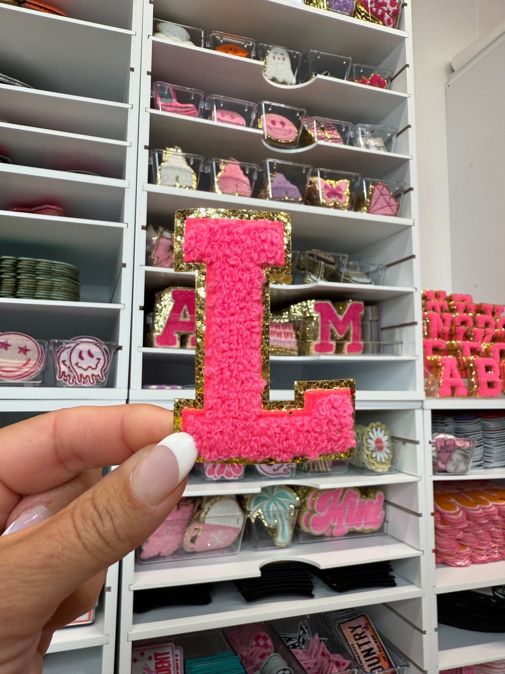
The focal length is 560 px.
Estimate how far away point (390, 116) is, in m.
0.812
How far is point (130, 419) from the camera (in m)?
0.310
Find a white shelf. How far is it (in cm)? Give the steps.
Location: (257, 610)
Edges: (134, 625), (423, 590)
Size in the image = √((423 - 134)² + (625 - 590)²) = 291 px
True size ≈ 33.5 cm
Depth = focal length · true size / size in the image = 560 · 33.5 / 291 = 64.5 cm
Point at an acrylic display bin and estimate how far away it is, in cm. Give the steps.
Location: (196, 531)
Edges: (137, 554), (243, 513)
Size in the image = √((243 - 137)² + (554 - 513)²) = 114 px
True size ≈ 13.4 cm
Depth = focal length · true size / size in the image = 560 · 13.4 / 114 = 65.8 cm
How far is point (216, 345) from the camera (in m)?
0.287
